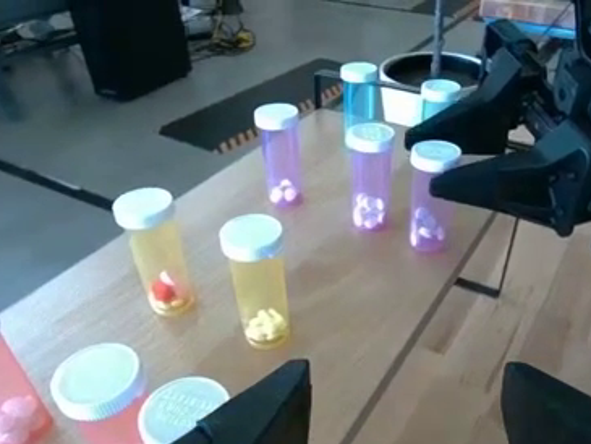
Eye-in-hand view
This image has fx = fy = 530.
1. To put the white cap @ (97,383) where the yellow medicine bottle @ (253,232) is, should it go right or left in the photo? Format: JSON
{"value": "right"}
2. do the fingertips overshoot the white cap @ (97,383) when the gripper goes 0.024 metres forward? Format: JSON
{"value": false}
